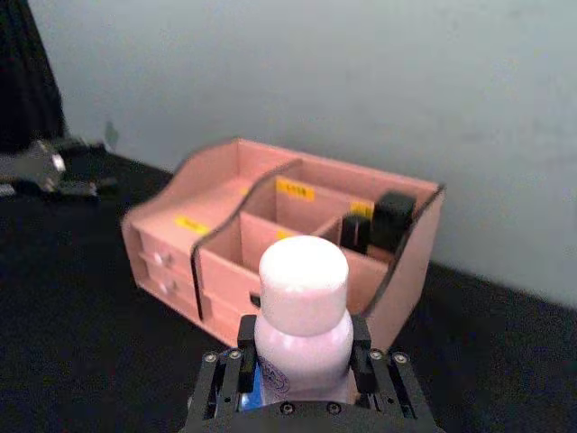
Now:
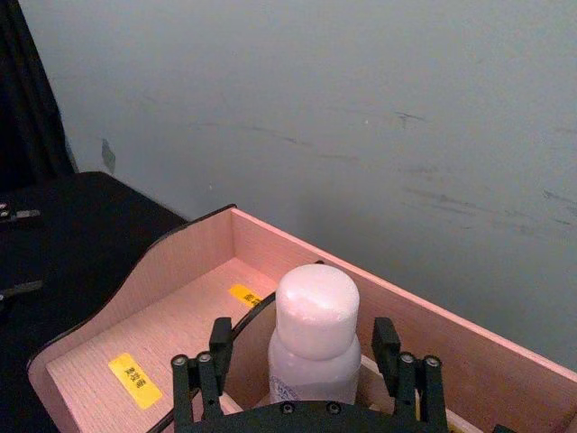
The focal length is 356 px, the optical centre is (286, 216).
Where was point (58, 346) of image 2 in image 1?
[138, 212]
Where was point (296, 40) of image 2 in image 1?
[276, 31]
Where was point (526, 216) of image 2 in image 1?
[416, 129]
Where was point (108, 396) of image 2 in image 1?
[178, 232]
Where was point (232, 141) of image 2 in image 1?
[228, 106]
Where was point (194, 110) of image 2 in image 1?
[197, 86]
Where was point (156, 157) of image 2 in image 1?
[160, 129]
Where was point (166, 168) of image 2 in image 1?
[169, 137]
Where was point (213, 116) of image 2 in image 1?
[213, 89]
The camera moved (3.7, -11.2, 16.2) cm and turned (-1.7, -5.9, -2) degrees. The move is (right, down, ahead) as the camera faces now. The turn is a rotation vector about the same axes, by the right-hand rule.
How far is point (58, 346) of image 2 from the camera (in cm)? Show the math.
Match in image 1: (138, 212)
Lens distortion: small
Corrected for the turn = (138, 212) rotated by (1.7, 5.9, 2) degrees = (180, 197)
Disparity in y = 197 - 346 = -149 px
Pixels from centre = 197 - 216 = -19 px
Depth = (focal length * move down - pixels from centre * move ahead) / disparity = (356 * (-11.2) - (-19) * 16.2) / (-149) = (-3987.2 - (-307.8)) / (-149) = -3679.4 / (-149) = 24.7 cm
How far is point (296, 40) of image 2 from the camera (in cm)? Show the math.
Match in image 1: (276, 31)
Lens distortion: small
Corrected for the turn = (276, 31) rotated by (1.7, 5.9, 2) degrees = (320, 17)
Disparity in x = 320 - 296 = 24 px
Pixels from centre = 320 - 286 = 34 px
Depth = (focal length * move right - pixels from centre * move ahead) / disparity = (356 * 3.7 - 34 * 16.2) / 24 = (1317.2 - 550.8) / 24 = 766.4 / 24 = 31.9 cm
